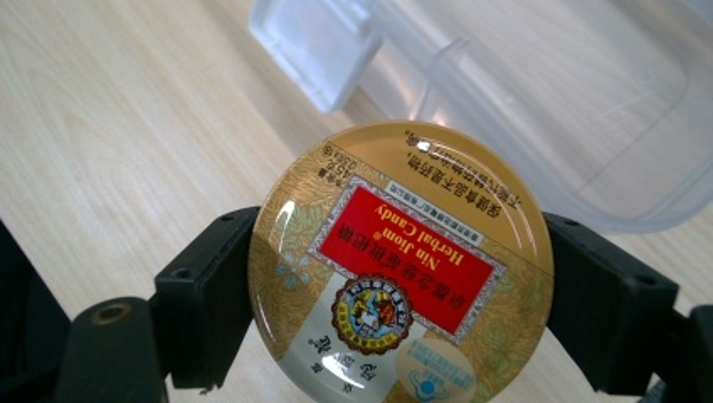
Query: What's the distance to the counter at 118,126 from the camera position?
Result: Measured from the camera, the counter at 118,126 is 23.9 centimeters away.
Query: Roughly how far is the round tin at 402,269 from the counter at 118,126 in the actual scene?
Result: From the round tin at 402,269 to the counter at 118,126 it is 23.9 centimeters.
Query: Distance, the surface at 249,36 to the surface at 552,71?
Result: The vector from the surface at 249,36 to the surface at 552,71 has a length of 20.5 centimeters.
